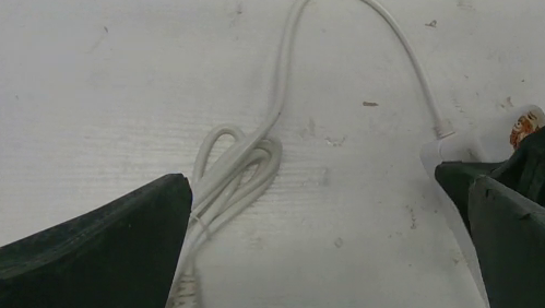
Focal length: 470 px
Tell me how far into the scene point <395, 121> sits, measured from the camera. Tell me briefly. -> It's roughly 36.9 cm from the lens.
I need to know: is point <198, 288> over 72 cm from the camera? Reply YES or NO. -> NO.
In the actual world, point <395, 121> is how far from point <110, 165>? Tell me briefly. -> Around 21.2 cm, point to point.
